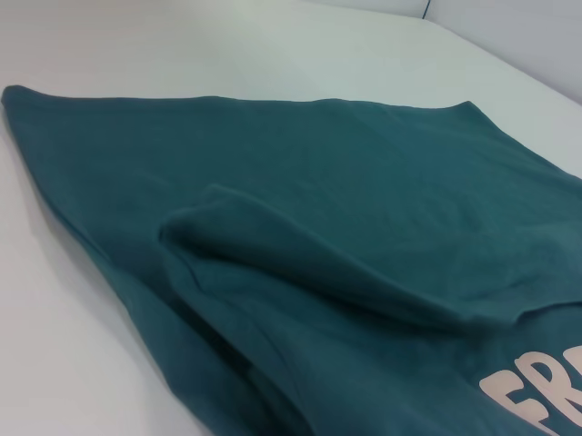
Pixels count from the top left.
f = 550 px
Q1. Depth estimate for pixel column 462, row 403, please. I need it in centimetres.
A1. 29.3 cm

Q2. Depth estimate for the fold ridge at pixel column 300, row 255, please. I need it in centimetres.
A2. 32.3 cm

Q3. Measure how far pixel column 47, row 279 and the fold ridge at pixel column 300, row 255 are from each other. I need it in centimetres.
A3. 13.7 cm

Q4. Along the viewing direction, how far away is pixel column 550, row 282 in centimetres?
A4. 41.1 cm

Q5. what is distance of pixel column 562, row 227 to the camera
I need it in centimetres.
A5. 48.5 cm

